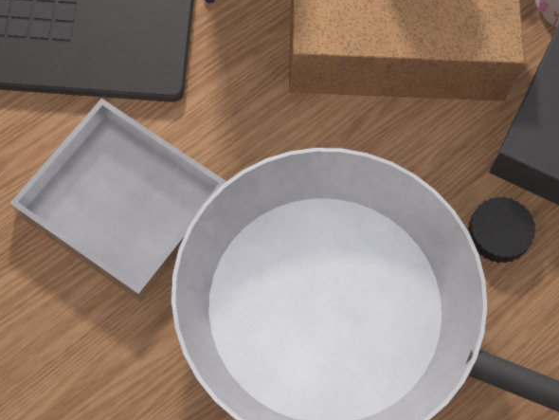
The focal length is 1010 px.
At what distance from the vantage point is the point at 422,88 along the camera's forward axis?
34.10 inches

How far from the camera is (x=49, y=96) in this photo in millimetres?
869

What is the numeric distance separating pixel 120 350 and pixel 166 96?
22.0 centimetres

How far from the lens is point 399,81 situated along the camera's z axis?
0.855 metres

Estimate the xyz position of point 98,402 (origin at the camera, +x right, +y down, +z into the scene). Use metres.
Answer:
(-0.139, 0.147, 0.773)

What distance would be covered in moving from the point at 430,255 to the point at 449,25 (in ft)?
0.624

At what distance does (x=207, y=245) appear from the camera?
0.799 meters

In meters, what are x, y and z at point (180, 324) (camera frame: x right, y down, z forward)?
(-0.074, 0.086, 0.755)

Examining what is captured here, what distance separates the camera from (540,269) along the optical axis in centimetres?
82.8

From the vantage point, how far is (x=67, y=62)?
0.868m

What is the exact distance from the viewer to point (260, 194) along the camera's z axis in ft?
2.688

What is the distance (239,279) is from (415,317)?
14.4 centimetres

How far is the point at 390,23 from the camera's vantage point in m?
0.832

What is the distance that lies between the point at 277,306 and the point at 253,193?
9.3cm
